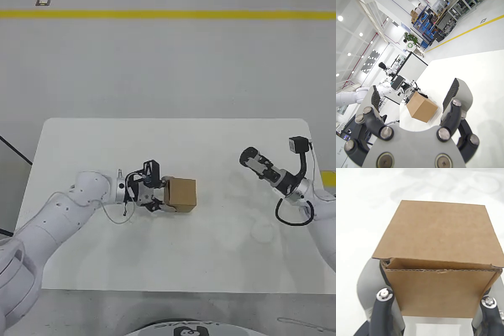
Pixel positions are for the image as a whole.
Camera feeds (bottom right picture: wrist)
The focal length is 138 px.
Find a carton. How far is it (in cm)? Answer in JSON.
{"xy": [438, 239], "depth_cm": 9.9}
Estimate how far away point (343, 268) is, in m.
0.202
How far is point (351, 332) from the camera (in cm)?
16.2
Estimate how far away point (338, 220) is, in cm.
24.9
